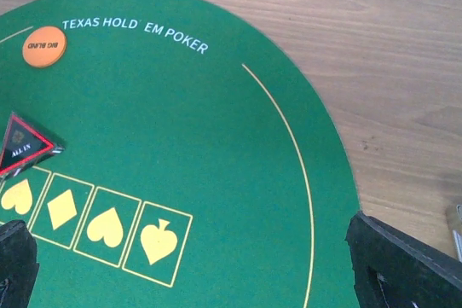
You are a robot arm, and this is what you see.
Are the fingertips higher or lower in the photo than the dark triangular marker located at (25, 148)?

Lower.

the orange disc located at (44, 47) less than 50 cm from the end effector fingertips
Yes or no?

Yes.

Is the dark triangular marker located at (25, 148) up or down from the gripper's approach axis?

Down.

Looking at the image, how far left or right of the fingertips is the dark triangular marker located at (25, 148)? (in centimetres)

15.2 cm to the left.

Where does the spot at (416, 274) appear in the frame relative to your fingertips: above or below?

Below.

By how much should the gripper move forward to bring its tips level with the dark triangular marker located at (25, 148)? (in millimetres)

190 mm.

